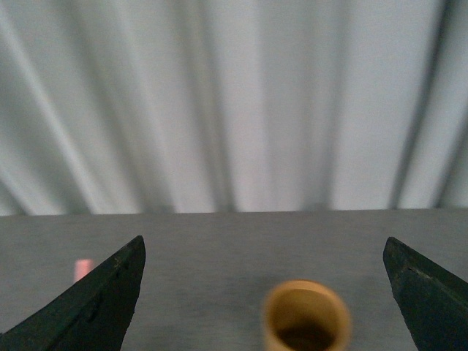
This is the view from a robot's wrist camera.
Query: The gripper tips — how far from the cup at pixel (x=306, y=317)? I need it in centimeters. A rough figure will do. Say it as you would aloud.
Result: twenty-seven centimetres
